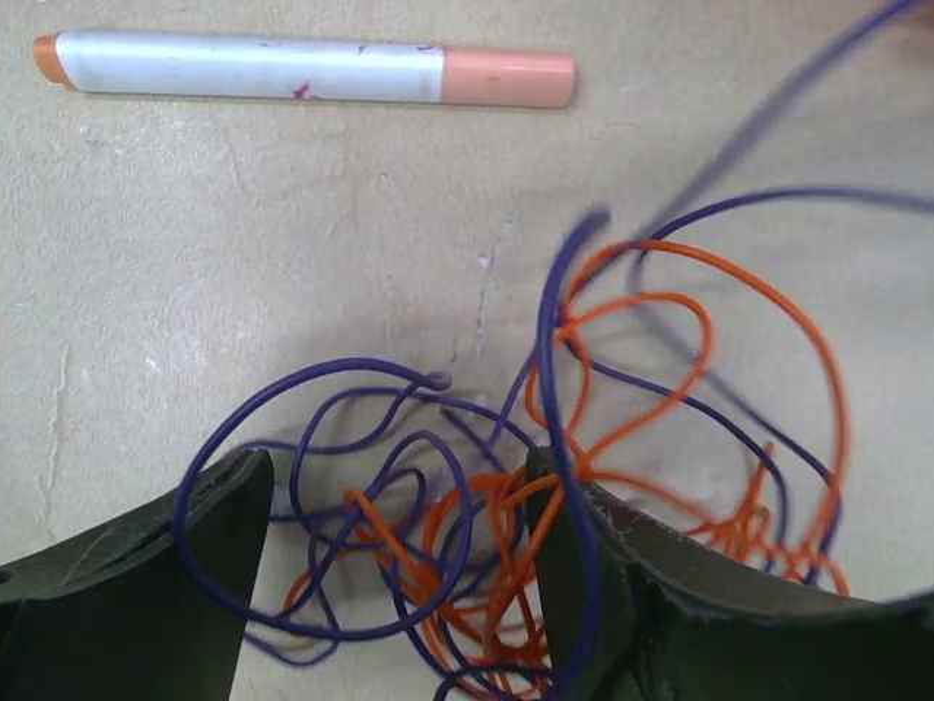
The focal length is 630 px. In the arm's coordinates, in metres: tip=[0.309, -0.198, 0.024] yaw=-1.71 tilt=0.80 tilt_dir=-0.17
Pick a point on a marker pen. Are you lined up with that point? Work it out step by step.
Marker pen: pixel (94, 59)
Where the gripper would land if it went straight down: (396, 453)
Offset right in the image ~ -0.067 m
Offset up in the image ~ 0.092 m
Image right, in the arm's axes = (cos(yaw), sin(yaw)) = (cos(-1.71), sin(-1.71)) = (-0.139, -0.990)
Image up, in the arm's axes = (-sin(yaw), cos(yaw)) = (0.990, -0.139)
Move = offset right * image right + offset up * image up = -0.067 * (-0.139, -0.990) + 0.092 * (0.990, -0.139) = (0.100, 0.054) m
Target = tip + move = (0.309, -0.198) + (0.100, 0.054) = (0.409, -0.144) m
Distance to move = sqrt(0.100**2 + 0.054**2) = 0.114 m
Lined up (within 0.02 m)? 0.114 >= 0.02, so no
